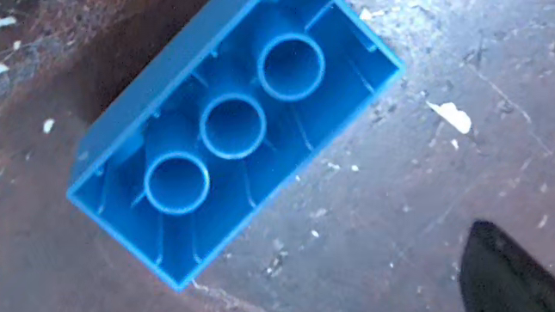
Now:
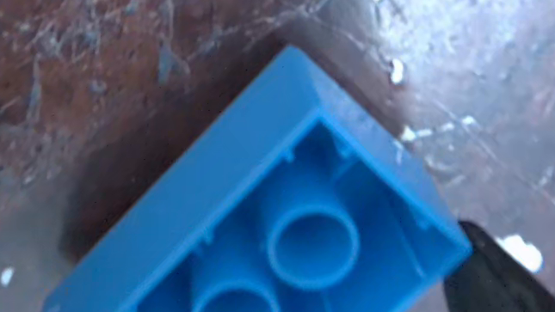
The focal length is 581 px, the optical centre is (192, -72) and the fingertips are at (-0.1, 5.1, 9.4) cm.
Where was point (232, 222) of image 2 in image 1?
[232, 43]
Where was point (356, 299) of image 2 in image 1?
[321, 113]
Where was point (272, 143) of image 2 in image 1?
out of view
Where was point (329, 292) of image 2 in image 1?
[300, 107]
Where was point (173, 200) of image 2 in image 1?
[185, 43]
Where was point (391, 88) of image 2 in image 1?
out of view
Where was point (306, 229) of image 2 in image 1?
[286, 54]
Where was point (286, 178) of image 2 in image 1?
[271, 16]
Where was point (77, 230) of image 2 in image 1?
[106, 86]
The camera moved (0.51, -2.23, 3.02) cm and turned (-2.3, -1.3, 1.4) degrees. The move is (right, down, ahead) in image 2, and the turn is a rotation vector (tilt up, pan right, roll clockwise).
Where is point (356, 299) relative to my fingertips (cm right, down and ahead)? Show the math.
Same point in image 1: (321, 113)
Lens distortion: small
Without the rotation = (321, 113) rotated by (2.3, 1.3, -1.4) degrees = (337, 85)
Parallax in y = 85 − 299 = -214 px
Pixels from centre = 85 − (-72) = 157 px
Depth = (focal length × move down − pixels from centre × move ahead) ÷ parallax = (581 × (-2.23) − 157 × 3.02) ÷ (-214) = (-1295.63 − 474.14) ÷ (-214) = -1769.77 ÷ (-214) = 8.3 cm
Right of the camera ≈ 2.3 cm
Down from the camera ≈ 5.0 cm
From the fingertips = (right, down, depth) − fingertips = (2.3, 5.0, 8.3) − (-0.1, 5.1, 9.4) = (2.4, -0.1, -1.1) cm
Between the fingers? maybe
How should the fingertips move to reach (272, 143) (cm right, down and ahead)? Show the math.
Same point in image 1: out of view, so can't triangulate
Depth ≈ 7.9 cm
Right of the camera = (x − centre x) × depth ÷ focal length = (272 − 192) × 7.9 ÷ 581 = 1.1 cm
Down from the camera = (y − centre y) × depth ÷ focal length = (143 − (-72)) × 7.9 ÷ 581 = 2.9 cm
From the fingertips = (right, down, depth) − fingertips = (1.1, 2.9, 7.9) − (-0.1, 5.1, 9.4) = (1.2, -2.2, -1.5) cm
Between the fingers? no
